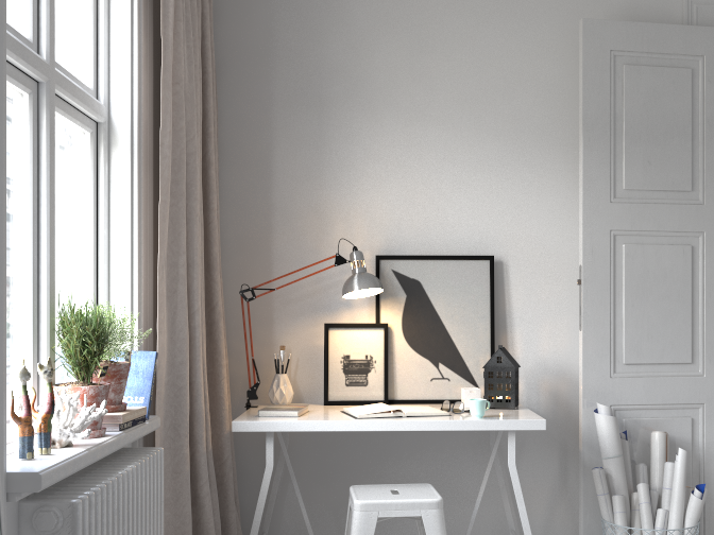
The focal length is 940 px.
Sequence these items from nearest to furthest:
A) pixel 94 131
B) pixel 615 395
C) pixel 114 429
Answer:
pixel 114 429 → pixel 94 131 → pixel 615 395

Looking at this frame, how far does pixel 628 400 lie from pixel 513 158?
3.66 ft

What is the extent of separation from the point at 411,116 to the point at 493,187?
17.9 inches

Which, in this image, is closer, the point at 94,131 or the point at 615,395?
the point at 94,131

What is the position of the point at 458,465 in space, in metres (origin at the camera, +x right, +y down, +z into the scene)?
(0.43, 0.83, 3.91)

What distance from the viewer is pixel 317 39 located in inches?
158

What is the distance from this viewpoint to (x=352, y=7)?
13.2 ft

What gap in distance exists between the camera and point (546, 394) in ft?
12.8

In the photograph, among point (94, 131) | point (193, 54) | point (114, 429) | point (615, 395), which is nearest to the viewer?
point (114, 429)

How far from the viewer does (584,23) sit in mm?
3829

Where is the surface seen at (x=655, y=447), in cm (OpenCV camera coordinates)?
(120, 73, 370)

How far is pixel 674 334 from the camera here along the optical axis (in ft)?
12.5

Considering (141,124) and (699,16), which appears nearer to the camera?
(141,124)

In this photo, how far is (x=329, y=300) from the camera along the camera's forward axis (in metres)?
3.95

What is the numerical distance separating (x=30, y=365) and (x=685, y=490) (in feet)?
8.13

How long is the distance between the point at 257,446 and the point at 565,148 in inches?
71.0

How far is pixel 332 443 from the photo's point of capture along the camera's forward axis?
155 inches

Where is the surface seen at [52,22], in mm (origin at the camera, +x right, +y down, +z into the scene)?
(-798, -642, 2575)

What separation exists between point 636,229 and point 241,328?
1685 millimetres

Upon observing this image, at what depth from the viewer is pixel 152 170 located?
3.25m

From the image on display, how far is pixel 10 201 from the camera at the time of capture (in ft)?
7.87

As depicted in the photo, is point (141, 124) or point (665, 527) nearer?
point (141, 124)

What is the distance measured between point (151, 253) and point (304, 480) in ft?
4.10
